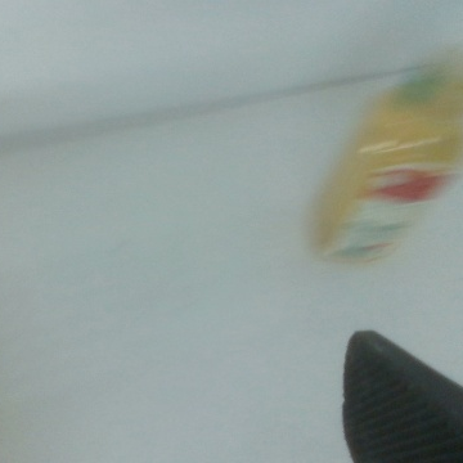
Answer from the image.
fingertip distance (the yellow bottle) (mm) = 281
